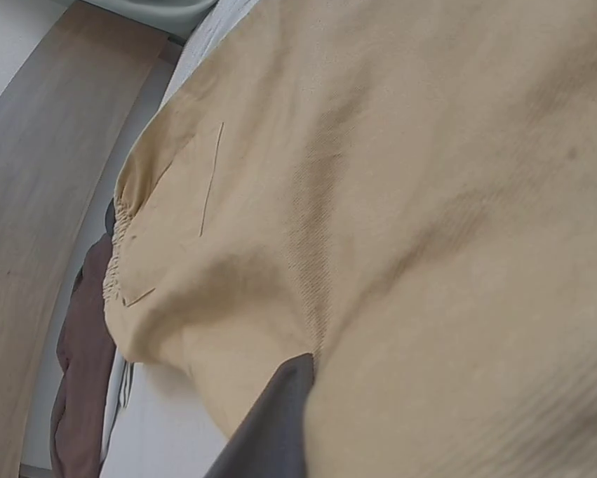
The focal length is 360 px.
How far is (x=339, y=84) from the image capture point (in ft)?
0.51

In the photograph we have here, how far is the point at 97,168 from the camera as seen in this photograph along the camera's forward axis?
974 mm

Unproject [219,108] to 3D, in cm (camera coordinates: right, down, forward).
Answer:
(-6.6, -10.4, 28.1)

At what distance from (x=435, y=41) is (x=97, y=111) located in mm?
1157

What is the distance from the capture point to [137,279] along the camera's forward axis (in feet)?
0.98

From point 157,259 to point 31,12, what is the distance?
1.35 meters

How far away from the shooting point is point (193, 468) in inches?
7.26

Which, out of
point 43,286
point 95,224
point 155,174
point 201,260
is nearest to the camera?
point 201,260

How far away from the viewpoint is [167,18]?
1040 millimetres

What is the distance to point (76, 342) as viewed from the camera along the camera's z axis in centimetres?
45.3

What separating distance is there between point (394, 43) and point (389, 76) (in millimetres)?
18

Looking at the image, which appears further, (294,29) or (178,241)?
(178,241)

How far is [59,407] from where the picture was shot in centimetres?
47.6

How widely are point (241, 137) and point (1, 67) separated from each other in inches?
47.74

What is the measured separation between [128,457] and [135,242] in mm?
195

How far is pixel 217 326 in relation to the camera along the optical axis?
19.3 cm

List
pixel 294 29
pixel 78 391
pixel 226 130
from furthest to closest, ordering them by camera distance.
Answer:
pixel 78 391
pixel 226 130
pixel 294 29

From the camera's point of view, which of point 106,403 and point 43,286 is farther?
point 43,286

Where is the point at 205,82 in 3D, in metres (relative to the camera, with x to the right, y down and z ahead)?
(-0.087, -0.139, 0.306)

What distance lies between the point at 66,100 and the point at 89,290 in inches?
31.32

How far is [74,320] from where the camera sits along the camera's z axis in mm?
484

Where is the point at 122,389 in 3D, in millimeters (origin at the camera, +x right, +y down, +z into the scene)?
(-188, 166, 368)

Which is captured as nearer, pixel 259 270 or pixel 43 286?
pixel 259 270
